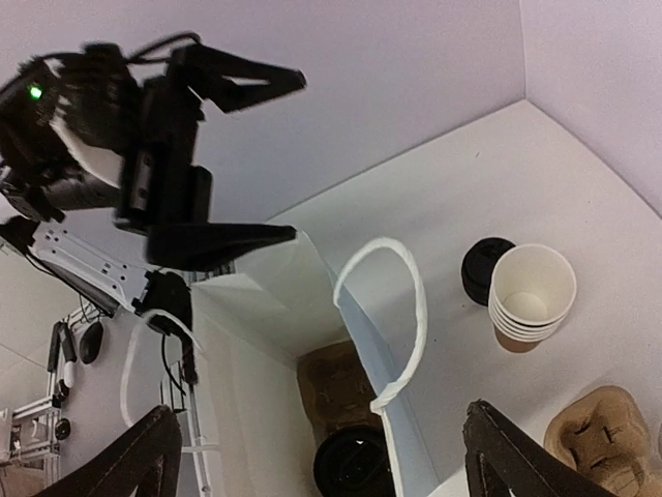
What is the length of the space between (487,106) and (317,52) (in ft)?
1.271

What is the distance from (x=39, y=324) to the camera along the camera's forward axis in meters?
0.982

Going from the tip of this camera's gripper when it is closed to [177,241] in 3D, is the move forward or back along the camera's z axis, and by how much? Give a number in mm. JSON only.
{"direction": "forward", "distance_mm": 82}

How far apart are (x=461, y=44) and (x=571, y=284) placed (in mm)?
475

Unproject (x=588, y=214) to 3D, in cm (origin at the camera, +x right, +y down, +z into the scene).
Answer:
(41.7, -5.4, 45.3)

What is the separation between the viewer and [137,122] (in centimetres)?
17.7

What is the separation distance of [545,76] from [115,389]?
1068mm

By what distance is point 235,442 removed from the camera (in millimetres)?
241

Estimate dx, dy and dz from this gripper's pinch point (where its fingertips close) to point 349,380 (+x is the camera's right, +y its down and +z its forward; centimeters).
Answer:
(3.4, 11.9, 35.0)

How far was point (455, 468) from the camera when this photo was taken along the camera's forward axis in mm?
347

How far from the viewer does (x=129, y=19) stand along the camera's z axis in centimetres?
37.2

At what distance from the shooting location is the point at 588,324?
37.3cm

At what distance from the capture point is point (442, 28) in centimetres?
50.8

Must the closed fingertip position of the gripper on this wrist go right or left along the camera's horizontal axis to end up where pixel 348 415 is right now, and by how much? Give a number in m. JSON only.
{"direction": "right", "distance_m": 0.031}

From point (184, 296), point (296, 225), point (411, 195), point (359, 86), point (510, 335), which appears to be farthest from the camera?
point (296, 225)

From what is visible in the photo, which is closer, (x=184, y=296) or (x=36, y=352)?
(x=184, y=296)

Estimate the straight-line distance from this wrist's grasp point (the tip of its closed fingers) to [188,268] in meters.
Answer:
0.137

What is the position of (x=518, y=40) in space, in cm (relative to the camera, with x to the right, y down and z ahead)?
(38.8, -41.4, 55.1)

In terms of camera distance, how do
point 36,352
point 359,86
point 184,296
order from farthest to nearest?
1. point 36,352
2. point 359,86
3. point 184,296

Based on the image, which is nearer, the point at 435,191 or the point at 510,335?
the point at 510,335

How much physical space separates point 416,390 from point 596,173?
18.69 inches

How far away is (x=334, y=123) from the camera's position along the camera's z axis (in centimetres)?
59.8

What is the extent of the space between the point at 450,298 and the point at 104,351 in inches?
28.20

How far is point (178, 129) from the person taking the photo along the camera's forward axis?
0.201m

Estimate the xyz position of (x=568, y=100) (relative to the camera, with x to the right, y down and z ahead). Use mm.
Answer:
(464, -281, 524)

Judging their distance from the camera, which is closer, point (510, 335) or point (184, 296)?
point (510, 335)

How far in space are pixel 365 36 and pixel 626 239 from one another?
515 millimetres
